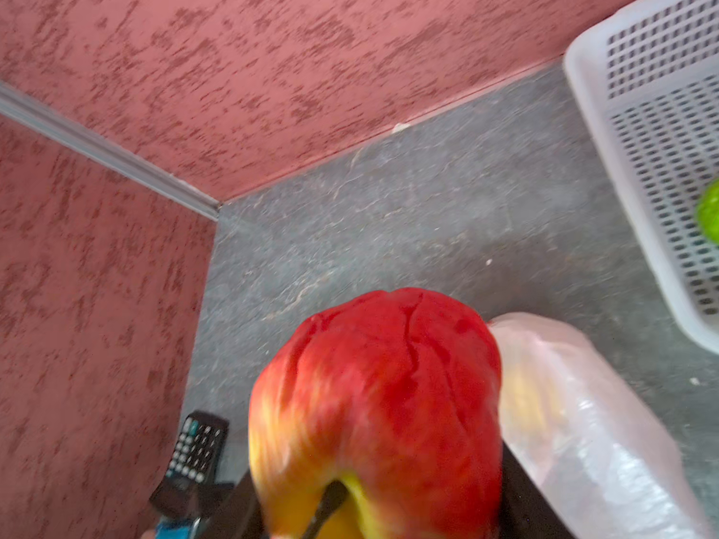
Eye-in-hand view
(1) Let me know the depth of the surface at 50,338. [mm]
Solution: 605
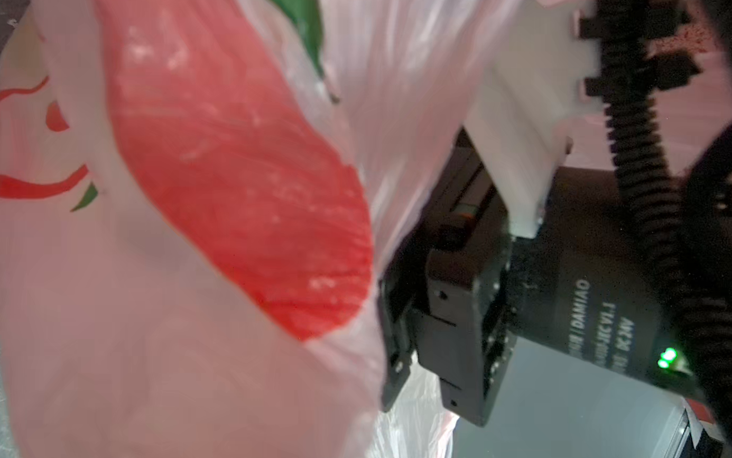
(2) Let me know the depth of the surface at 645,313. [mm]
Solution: 101
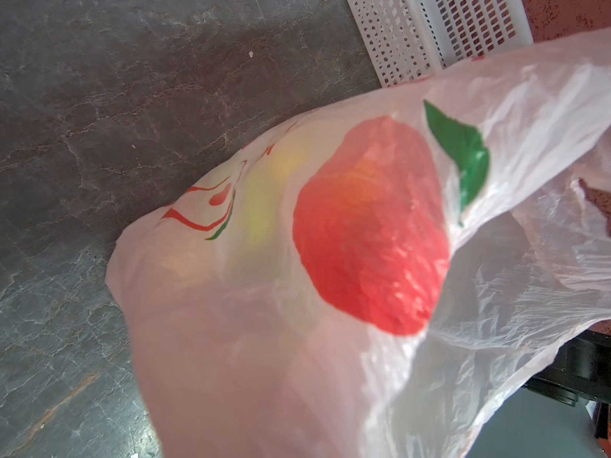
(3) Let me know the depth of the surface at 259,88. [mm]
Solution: 306
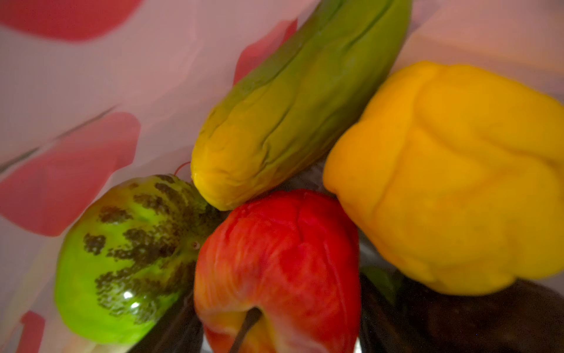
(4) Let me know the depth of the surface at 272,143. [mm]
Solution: 81
